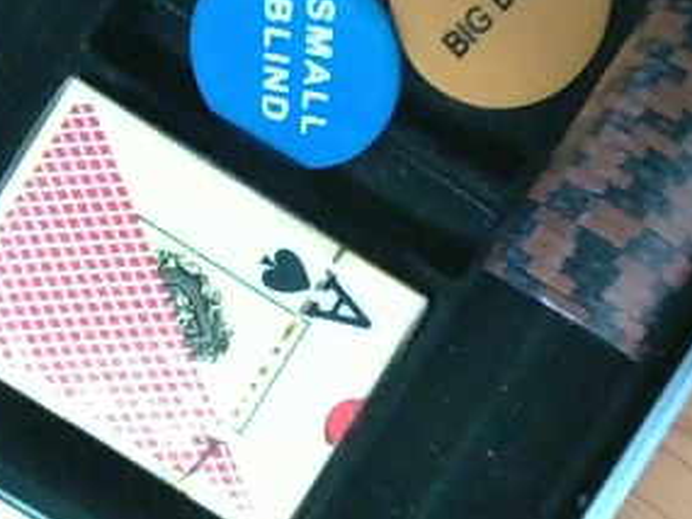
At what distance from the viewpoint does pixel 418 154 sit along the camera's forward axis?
0.734ft

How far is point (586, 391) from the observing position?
21.2cm

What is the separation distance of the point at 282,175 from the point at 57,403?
0.070 metres

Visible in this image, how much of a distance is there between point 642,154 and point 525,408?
0.222 feet

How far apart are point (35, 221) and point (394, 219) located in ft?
0.254

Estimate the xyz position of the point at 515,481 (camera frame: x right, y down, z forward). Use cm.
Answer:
(3.9, 5.1, 21.5)

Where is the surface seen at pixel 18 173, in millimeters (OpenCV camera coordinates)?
(-69, -18, 219)

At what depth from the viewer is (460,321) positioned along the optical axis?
0.732ft

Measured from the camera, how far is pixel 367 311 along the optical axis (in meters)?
0.206

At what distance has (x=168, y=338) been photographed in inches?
8.34

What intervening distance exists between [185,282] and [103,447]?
42 millimetres

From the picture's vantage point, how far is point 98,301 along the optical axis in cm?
21.5

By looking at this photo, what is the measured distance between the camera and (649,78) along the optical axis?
7.36 inches

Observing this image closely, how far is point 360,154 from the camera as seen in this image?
225mm

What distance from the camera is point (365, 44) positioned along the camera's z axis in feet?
0.686

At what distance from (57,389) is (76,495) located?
0.082ft

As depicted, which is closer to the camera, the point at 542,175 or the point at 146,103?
the point at 542,175

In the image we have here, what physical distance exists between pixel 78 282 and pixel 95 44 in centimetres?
5.3

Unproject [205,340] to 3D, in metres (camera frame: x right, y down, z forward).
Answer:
(-0.029, 0.018, 0.211)
